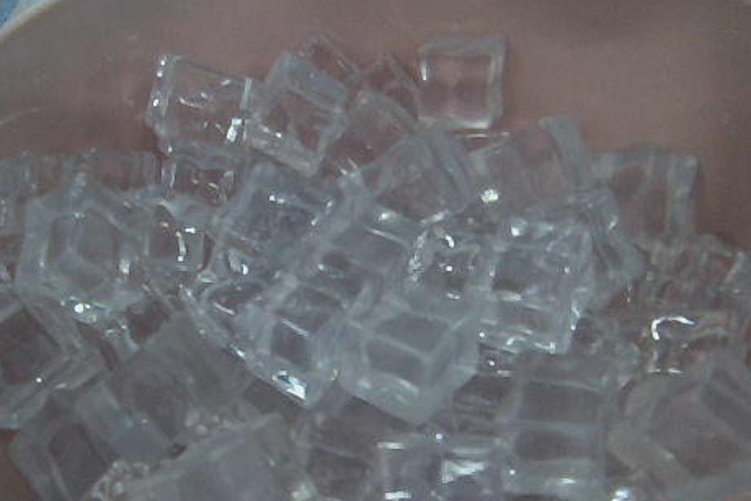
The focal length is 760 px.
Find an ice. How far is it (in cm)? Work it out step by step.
Location: (461, 69)
Opposite edges: (462, 36), (462, 128)
Size in the image = 128 - 36 = 92 px
Actual size ~ 2.6 cm
Depth = focal length * actual size / size in the image = 760 * 2.6 / 92 = 21.5 cm
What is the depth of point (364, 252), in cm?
18.4
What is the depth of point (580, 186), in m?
0.199
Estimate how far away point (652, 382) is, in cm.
16.3
